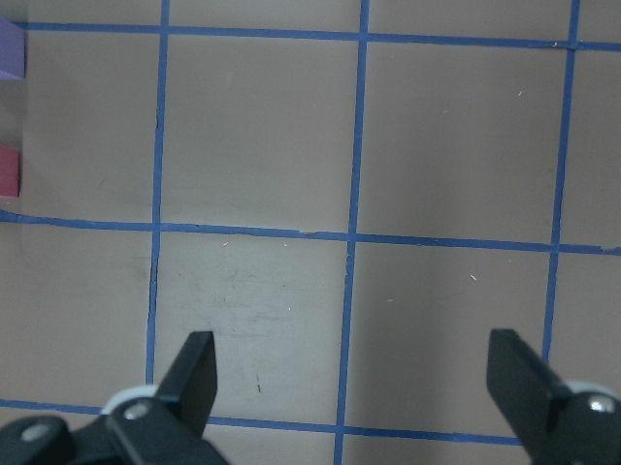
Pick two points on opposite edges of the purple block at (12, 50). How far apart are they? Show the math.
Actual span ≈ 6.3 cm
Edge pixels: (12, 24), (12, 78)
Span in pixels = 78 - 24 = 54 px
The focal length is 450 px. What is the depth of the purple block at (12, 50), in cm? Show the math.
Depth = focal length · actual span / span in pixels = 450 · 6.3 / 54 = 52.5 cm
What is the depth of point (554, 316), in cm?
53.8
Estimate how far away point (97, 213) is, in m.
0.56
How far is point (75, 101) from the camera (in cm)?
55.3
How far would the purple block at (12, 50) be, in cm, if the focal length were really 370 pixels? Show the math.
Depth = focal length · actual span / span in pixels = 370 · 6.3 / 54 = 43.2 cm
